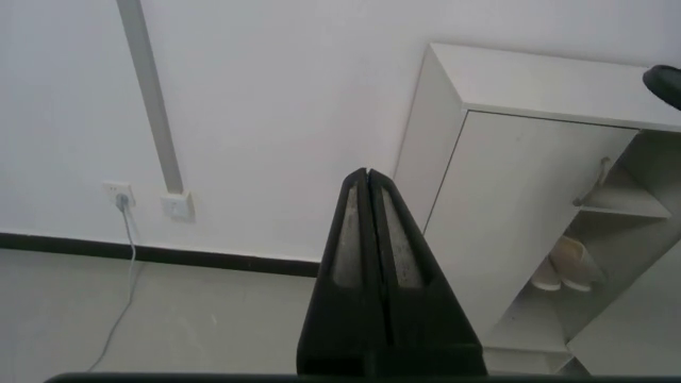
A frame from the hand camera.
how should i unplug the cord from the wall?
grip the plug itself and pull it straight out rather than tugging on the cord.

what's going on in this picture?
a dark gripper points into a room with a white cabinet holding some light-colored shoes, a white wall with outlets and a cord plugged in, and a pale floor.

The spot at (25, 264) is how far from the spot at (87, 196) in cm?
The 3D distance between the spot at (87, 196) and the spot at (25, 264) comes to 33cm.

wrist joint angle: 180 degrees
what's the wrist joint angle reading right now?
the wrist joint angle reads 180 degrees.

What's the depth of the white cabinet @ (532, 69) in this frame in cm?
The white cabinet @ (532, 69) is at a depth of 52cm.

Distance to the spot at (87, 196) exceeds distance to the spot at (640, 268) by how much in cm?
The depth of the spot at (87, 196) exceeds that of the spot at (640, 268) by 22cm.

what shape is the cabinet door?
it's a flat rectangle.

